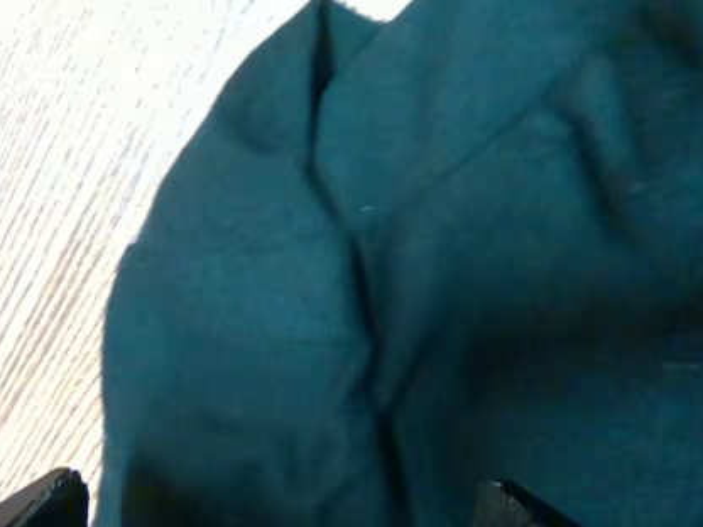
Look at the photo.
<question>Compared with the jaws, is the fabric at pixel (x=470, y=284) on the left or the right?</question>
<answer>The answer is right.</answer>
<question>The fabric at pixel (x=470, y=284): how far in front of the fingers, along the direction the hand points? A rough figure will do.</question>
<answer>Close to 4 centimeters.</answer>
